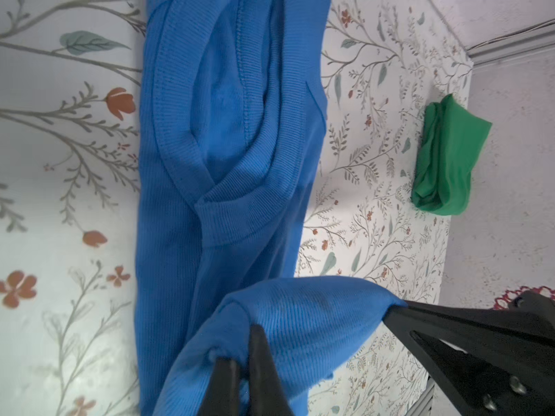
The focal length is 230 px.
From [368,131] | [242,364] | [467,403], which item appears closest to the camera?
[242,364]

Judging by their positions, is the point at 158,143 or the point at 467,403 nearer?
the point at 158,143

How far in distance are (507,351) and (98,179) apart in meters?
0.239

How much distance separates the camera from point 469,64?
1.714ft

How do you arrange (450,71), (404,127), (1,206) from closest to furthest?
(1,206), (404,127), (450,71)

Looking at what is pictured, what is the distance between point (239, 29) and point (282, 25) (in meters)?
0.040

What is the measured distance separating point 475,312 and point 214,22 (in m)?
0.233

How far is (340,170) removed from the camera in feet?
0.896

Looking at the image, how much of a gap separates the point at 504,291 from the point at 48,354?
779 mm

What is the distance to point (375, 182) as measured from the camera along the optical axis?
327 millimetres

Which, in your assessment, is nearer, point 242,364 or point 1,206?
point 242,364

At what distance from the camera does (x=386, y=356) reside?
1.361ft

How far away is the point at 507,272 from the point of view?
0.579 m

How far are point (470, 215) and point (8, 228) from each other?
2.563 ft

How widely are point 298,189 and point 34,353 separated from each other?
199 mm

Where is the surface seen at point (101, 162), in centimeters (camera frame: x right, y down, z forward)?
(-10.0, -2.4, 12.0)

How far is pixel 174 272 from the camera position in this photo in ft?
0.476

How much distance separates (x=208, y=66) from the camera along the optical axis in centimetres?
14.7

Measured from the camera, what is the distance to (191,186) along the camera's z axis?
14.5 cm

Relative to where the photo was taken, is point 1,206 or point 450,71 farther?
point 450,71

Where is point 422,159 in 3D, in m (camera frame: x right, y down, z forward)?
(0.227, -0.072, 0.405)

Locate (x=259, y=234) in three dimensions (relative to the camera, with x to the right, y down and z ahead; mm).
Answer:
(-15, 19, 174)

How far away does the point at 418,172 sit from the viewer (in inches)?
16.09
